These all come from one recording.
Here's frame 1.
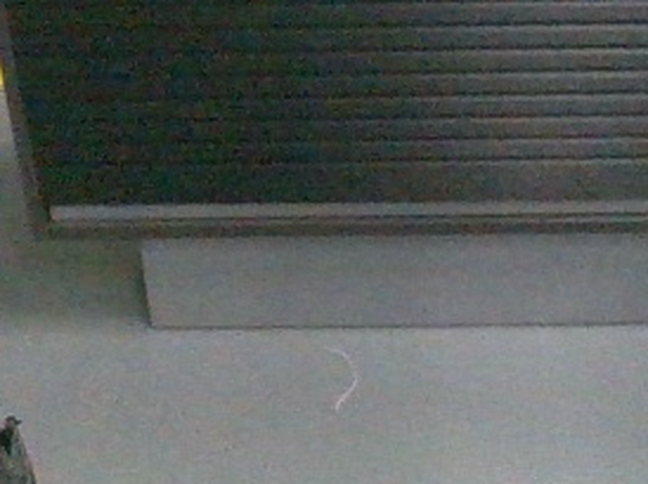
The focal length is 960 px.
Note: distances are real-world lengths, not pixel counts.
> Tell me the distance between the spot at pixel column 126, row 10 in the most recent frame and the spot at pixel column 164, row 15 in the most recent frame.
3.4 cm.
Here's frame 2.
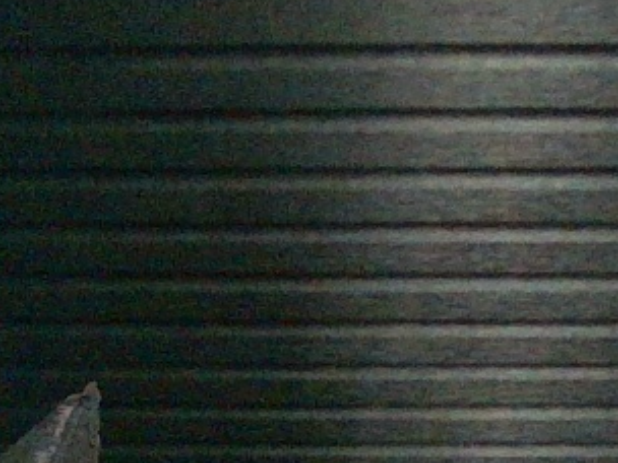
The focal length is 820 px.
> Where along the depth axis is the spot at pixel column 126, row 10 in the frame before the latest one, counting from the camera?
86.2 cm.
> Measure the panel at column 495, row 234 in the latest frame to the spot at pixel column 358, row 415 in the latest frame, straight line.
10.0 cm.
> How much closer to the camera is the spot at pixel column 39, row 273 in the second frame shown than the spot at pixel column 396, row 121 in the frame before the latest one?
59.7 cm.
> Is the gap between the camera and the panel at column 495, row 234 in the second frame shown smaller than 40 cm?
Yes.
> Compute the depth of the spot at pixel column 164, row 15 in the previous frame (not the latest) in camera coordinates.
86.3 cm.
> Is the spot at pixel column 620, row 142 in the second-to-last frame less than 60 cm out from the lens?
No.
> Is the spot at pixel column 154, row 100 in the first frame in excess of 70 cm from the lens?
Yes.
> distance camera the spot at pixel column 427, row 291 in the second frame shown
31.1 cm.
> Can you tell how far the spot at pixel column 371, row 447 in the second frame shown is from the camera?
35.4 cm.
